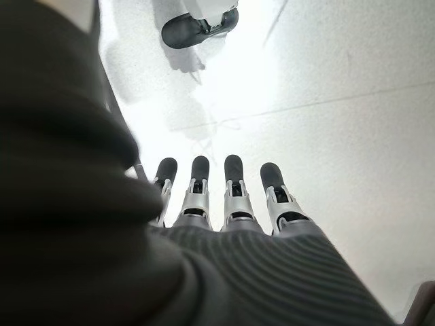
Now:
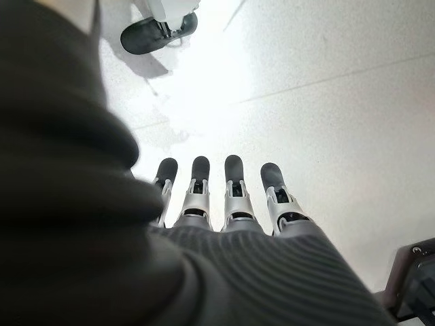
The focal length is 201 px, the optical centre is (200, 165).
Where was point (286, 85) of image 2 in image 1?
[303, 101]
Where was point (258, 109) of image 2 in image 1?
[272, 124]
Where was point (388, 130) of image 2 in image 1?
[418, 155]
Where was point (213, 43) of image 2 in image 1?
[229, 58]
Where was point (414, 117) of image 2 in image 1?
out of view
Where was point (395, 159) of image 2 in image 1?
[425, 187]
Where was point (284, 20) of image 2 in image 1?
[304, 35]
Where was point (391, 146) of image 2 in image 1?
[420, 172]
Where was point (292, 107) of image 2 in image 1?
[309, 124]
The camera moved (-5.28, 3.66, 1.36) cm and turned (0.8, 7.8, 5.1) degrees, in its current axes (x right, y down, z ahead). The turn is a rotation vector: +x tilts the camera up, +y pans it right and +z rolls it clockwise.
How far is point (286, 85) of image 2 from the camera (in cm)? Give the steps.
Same point in image 1: (303, 101)
Lens distortion: small
Without the rotation = (303, 101) rotated by (-0.8, -7.8, -5.1) degrees = (265, 100)
Disparity in x = 265 - 286 = -21 px
Pixels from centre = 265 - 200 = 65 px
Depth = (focal length * move right - pixels from centre * move ahead) / disparity = (201 * (-5.28) - 65 * 1.36) / (-21) = (-1061.28 - 88.4) / (-21) = -1149.68 / (-21) = 54.7 cm
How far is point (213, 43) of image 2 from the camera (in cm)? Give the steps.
Same point in image 1: (229, 58)
Lens distortion: small
Without the rotation = (229, 58) rotated by (-0.8, -7.8, -5.1) degrees = (192, 61)
Disparity in x = 192 - 213 = -21 px
Pixels from centre = 192 - 200 = -8 px
Depth = (focal length * move right - pixels from centre * move ahead) / disparity = (201 * (-5.28) - (-8) * 1.36) / (-21) = (-1061.28 - (-10.88)) / (-21) = -1050.4 / (-21) = 50.0 cm
